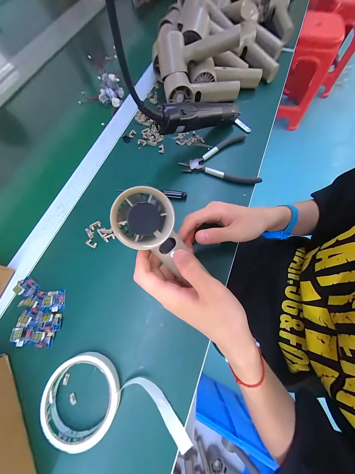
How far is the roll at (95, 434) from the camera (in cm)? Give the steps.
Edge pixels: (41, 428), (185, 428)
Real size parallel to the image plane: about 17.5 cm
Size in pixels = 185 - 41 = 144 px
Focal length: about 160 px
Distance from the camera = focal length * real size / size in pixels = 160 * 17.5 / 144 = 19.4 cm
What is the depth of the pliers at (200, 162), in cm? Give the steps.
Edge pixels: (178, 163), (261, 180)
Real size parallel to the image plane: about 16.8 cm
Size in pixels = sqrt((261 - 178)^2 + (180 - 163)^2) = 85 px
Distance from the camera = focal length * real size / size in pixels = 160 * 16.8 / 85 = 31.6 cm
